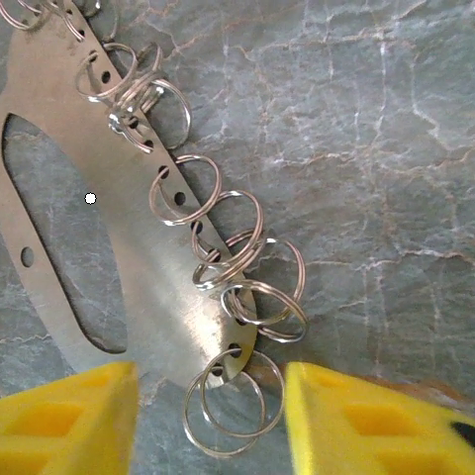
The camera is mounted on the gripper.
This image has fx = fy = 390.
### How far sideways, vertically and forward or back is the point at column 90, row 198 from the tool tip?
Left 1.7 inches, up 1.0 inches, forward 2.3 inches.

